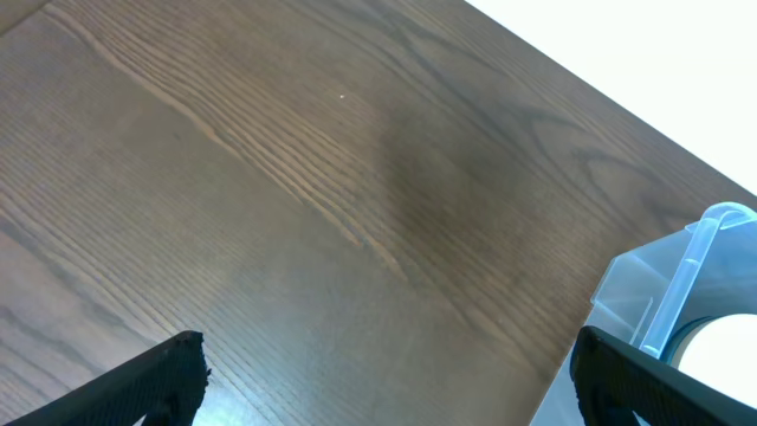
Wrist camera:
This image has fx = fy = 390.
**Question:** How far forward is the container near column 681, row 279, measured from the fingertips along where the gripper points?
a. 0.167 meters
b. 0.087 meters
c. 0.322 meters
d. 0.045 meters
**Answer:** a

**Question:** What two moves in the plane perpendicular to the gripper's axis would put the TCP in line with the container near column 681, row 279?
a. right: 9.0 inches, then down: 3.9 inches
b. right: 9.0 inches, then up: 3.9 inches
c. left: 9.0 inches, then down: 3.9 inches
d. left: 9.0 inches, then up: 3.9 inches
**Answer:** a

